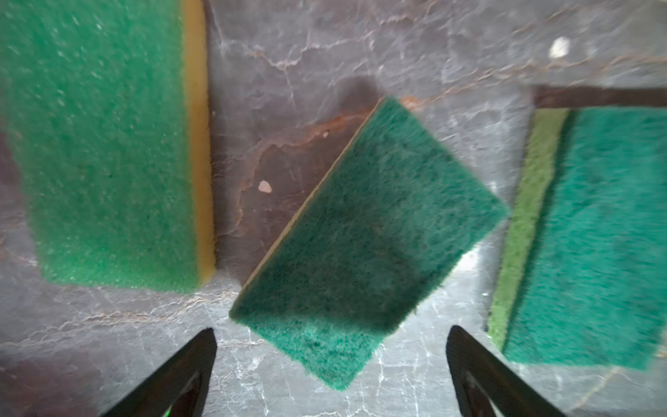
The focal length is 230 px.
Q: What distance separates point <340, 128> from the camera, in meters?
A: 0.110 m.
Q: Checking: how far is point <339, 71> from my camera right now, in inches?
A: Around 4.1 in.
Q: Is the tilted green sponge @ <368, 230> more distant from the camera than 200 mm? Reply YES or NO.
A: NO
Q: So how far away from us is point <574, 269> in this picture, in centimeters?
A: Somewhere near 10.7 cm.
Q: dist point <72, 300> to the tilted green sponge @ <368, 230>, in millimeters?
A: The distance is about 169 mm.
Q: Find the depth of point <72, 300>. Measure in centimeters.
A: Looks like 13.2 cm.
